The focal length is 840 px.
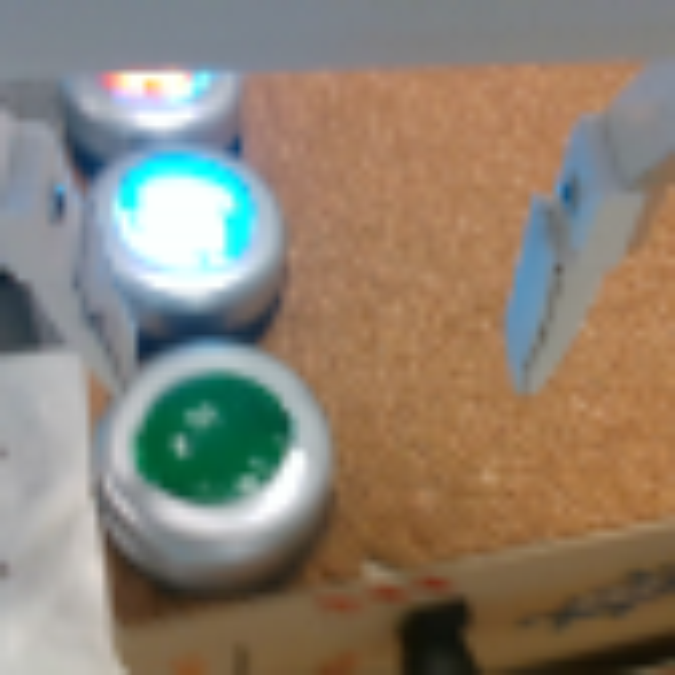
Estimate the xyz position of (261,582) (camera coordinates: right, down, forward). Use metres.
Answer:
(-0.024, 0.070, 0.242)

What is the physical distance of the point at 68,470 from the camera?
714 millimetres

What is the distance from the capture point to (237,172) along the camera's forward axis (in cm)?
28.1

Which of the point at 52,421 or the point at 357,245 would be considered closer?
the point at 357,245

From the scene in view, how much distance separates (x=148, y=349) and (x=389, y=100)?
0.560 ft

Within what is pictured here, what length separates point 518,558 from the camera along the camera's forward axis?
267 millimetres

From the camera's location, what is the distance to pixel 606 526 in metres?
0.273

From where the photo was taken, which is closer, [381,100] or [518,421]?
[518,421]

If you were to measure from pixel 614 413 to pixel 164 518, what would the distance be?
0.161m

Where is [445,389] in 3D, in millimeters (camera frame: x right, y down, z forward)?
(35, 18, 293)

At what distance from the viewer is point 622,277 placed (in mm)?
334

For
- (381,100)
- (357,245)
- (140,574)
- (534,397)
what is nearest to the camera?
(140,574)

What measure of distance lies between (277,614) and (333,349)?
9.0cm

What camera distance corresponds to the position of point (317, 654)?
0.959ft

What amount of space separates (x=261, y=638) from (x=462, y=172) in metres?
0.201

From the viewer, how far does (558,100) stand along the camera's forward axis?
0.390 meters

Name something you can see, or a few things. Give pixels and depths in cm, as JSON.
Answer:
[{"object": "blue lamp", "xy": [188, 237], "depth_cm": 26.1}, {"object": "reddish lamp", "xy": [156, 100], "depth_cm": 29.8}, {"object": "green lamp", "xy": [212, 454], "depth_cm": 22.4}]

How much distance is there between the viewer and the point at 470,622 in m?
0.304
